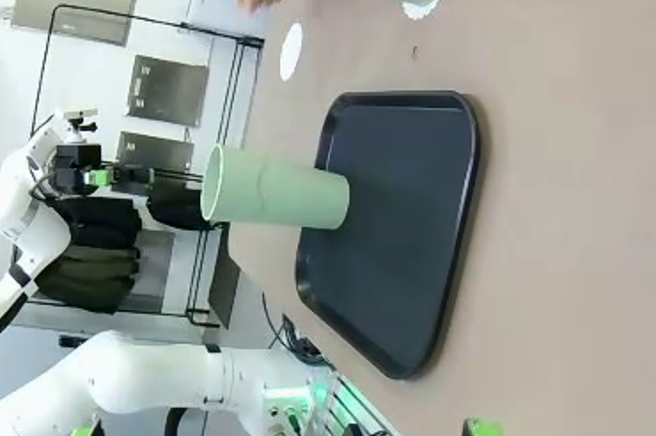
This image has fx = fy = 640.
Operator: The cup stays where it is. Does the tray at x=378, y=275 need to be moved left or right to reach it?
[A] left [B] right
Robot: A
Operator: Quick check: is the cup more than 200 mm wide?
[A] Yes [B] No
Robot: B
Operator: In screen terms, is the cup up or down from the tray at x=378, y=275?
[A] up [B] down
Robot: A
